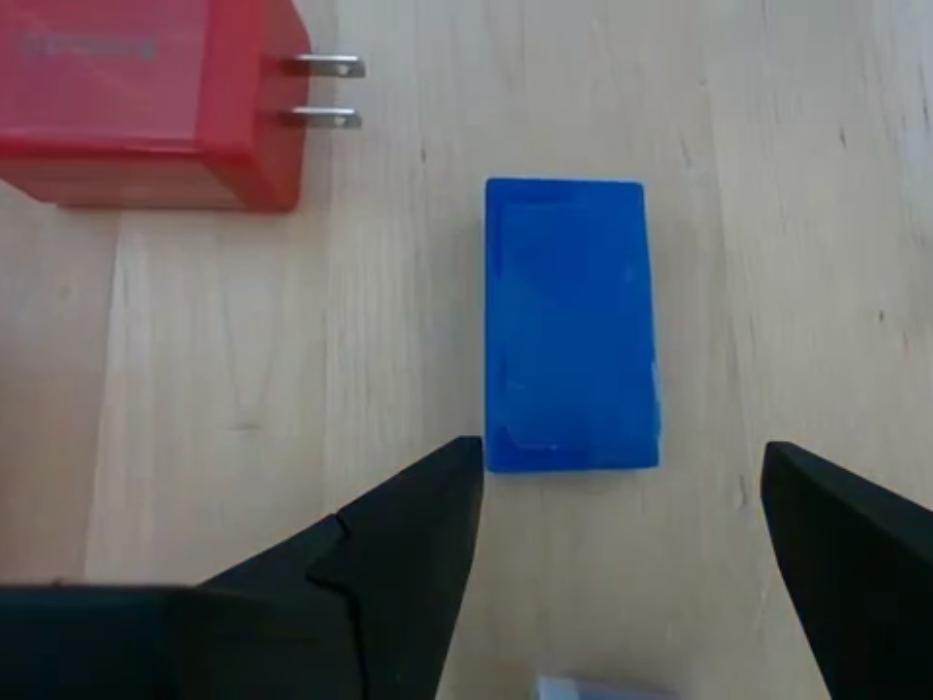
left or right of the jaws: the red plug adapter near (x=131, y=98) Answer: left
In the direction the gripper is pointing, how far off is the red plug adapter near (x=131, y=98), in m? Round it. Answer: about 0.03 m
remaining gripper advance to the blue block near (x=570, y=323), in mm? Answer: about 26 mm
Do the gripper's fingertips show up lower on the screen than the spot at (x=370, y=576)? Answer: nope
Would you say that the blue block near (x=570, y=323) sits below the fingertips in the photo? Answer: nope
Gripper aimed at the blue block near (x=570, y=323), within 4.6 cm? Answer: yep
